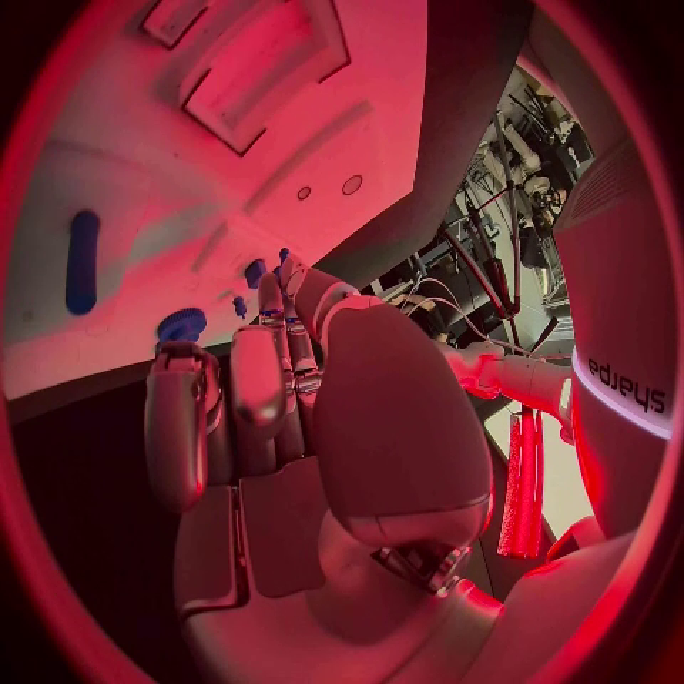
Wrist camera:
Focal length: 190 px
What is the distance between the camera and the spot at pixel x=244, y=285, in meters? About 0.207 m.
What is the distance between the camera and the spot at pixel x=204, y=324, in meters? About 0.200 m.
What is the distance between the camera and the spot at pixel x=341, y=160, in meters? About 0.125 m.
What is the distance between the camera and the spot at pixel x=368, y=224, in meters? About 0.271 m.
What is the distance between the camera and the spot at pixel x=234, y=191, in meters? About 0.104 m.
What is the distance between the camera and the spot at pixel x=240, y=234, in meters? About 0.137 m.
